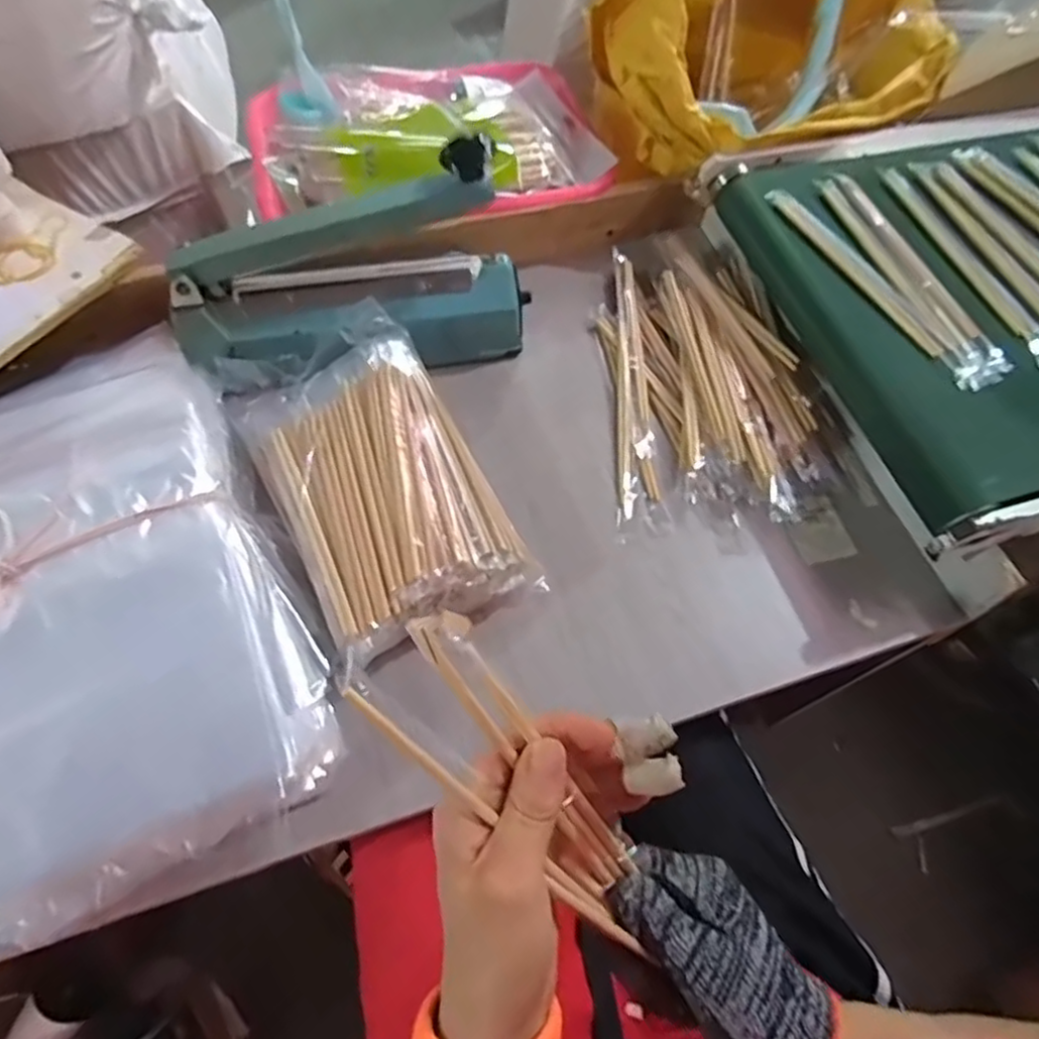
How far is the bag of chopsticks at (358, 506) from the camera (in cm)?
53.4
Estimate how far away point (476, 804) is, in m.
0.26
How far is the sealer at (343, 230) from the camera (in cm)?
56.7
